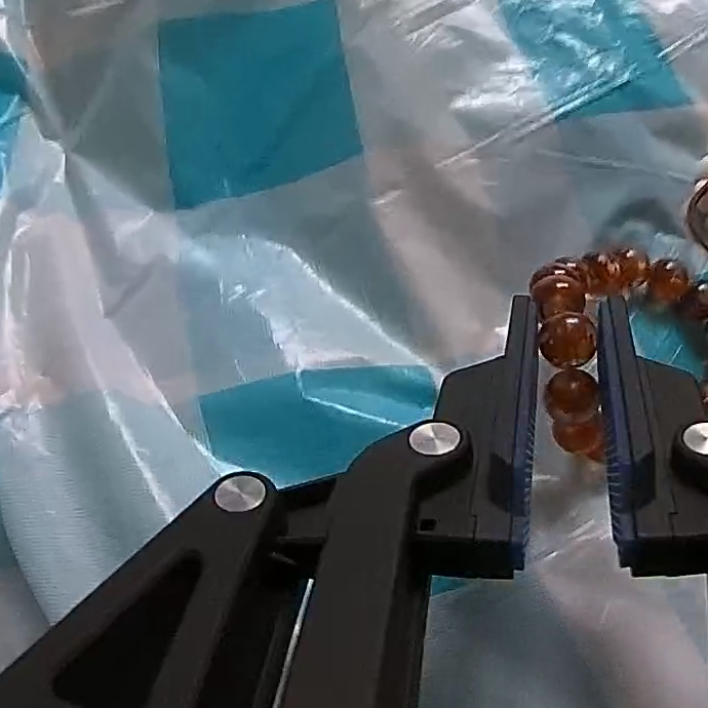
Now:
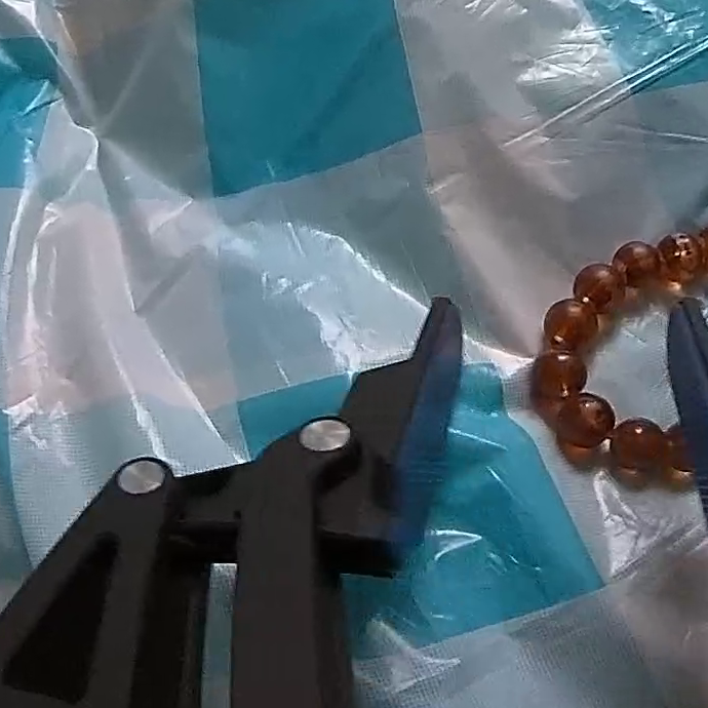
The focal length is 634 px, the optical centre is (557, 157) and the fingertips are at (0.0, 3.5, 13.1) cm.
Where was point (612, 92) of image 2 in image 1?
[536, 120]
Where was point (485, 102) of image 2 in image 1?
[422, 126]
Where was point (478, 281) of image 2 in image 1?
[412, 289]
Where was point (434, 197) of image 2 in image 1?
[375, 212]
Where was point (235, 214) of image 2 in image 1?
[194, 226]
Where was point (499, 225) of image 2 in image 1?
[433, 238]
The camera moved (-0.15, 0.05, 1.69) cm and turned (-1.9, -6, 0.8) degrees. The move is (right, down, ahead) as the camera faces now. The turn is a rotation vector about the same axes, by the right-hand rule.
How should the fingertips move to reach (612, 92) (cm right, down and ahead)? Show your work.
Match in image 1: (536, 120)
Lens distortion: small
With the camera's turn undone = (536, 120) rotated by (1.9, 6, -0.8) degrees = (602, 99)
Disparity in x = 602 - 612 = -10 px
Pixels from centre = 602 - 557 = 45 px
Depth = (focal length × move right - pixels from centre × move ahead) / disparity = (634 × (-0.15) - 45 × 1.69) / (-10) = (-95.1 - 76.05) / (-10) = -171.15 / (-10) = 17.1 cm
Right of the camera = (x - centre x) × depth / focal length = (612 - 557) × 17.1 / 634 = 1.5 cm
Down from the camera = (y - centre y) × depth / focal length = (92 - 157) × 17.1 / 634 = -1.8 cm
Offset = (right, down, depth) - fingertips = (1.5, -1.8, 17.1) - (0.0, 3.5, 13.1) = (1.5, -5.3, 4.0) cm
Is that point where the fingertips would close? no
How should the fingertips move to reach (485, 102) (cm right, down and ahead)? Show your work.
Match in image 1: (422, 126)
Lens distortion: small
With the camera's turn undone = (422, 126) rotated by (1.9, 6, -0.8) degrees = (489, 107)
Disparity in y = 107 - 102 = 5 px, too small to triangulate
Depth ≈ 15.7 cm
Right of the camera = (x - centre x) × depth / focal length = (485 - 557) × 15.7 / 634 = -1.8 cm
Down from the camera = (y - centre y) × depth / focal length = (102 - 157) × 15.7 / 634 = -1.4 cm
Offset = (right, down, depth) - fingertips = (-1.8, -1.4, 15.7) - (0.0, 3.5, 13.1) = (-1.8, -4.9, 2.6) cm
Is that point where the fingertips would close? no
